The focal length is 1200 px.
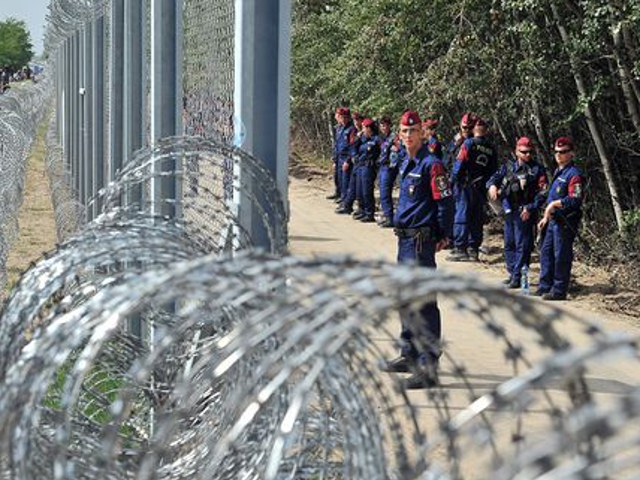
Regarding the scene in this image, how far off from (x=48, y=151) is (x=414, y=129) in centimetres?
1905

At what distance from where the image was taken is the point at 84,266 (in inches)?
112

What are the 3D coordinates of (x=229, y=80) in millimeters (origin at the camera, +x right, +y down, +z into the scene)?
(-428, -756, 5668)

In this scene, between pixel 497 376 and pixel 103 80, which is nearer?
pixel 497 376

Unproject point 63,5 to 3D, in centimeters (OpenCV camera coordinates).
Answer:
(-298, -273, 1387)

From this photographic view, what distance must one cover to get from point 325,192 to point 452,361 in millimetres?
22296

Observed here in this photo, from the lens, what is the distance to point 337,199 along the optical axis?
22.4 metres

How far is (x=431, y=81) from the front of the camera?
15557 mm

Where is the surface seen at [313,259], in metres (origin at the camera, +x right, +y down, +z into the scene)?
(-0.01, 0.03, 1.88)

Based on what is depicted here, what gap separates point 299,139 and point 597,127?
18034 mm

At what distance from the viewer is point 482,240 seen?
16.3 meters

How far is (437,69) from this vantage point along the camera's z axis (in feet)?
50.5

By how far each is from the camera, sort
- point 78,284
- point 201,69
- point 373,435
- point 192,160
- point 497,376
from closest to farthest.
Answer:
point 373,435
point 78,284
point 192,160
point 201,69
point 497,376

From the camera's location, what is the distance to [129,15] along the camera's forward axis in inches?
308

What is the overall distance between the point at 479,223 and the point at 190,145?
1208 cm

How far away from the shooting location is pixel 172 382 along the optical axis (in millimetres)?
3889

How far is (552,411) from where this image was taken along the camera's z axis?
1.80m

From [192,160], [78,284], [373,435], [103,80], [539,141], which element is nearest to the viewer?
[373,435]

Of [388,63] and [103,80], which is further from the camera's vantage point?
[388,63]

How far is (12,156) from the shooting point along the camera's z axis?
40.1 feet

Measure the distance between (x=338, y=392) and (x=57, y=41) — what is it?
70.9 feet

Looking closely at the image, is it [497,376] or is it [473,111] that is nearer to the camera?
[497,376]

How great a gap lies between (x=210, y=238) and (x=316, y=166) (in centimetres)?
2444
